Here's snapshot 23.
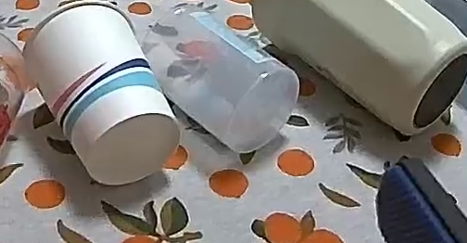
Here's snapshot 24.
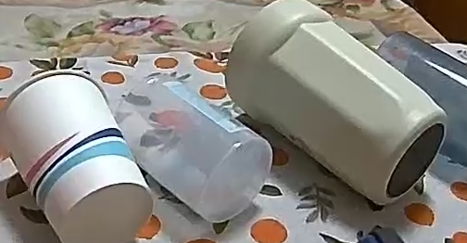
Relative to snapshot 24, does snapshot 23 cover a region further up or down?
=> down
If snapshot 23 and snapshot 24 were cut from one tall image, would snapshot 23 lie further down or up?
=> down
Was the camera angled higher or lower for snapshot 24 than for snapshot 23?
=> higher
